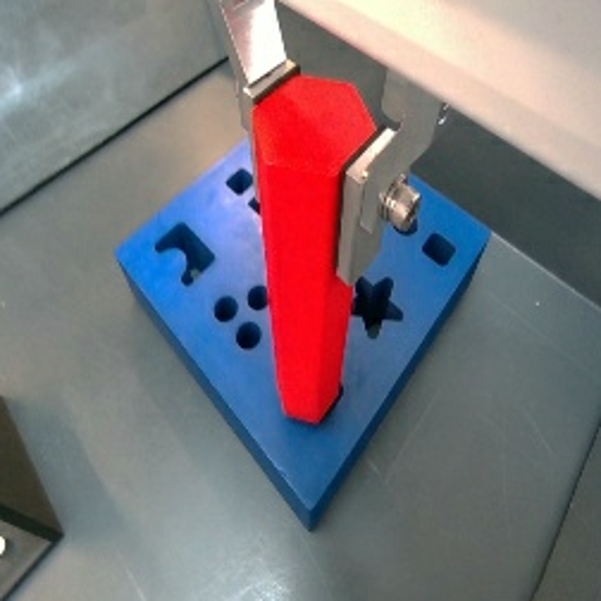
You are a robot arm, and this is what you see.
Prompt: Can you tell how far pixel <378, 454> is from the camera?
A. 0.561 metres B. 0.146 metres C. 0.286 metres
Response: C. 0.286 metres

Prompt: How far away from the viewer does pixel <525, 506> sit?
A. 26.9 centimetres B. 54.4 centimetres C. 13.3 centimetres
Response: A. 26.9 centimetres

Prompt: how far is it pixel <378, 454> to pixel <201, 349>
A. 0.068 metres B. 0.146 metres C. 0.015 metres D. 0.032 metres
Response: B. 0.146 metres

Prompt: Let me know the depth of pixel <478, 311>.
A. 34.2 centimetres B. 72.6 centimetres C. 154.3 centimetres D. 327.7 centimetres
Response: A. 34.2 centimetres

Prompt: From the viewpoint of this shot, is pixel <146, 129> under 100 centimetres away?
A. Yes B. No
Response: A. Yes

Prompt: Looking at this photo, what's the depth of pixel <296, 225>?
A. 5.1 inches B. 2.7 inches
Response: A. 5.1 inches

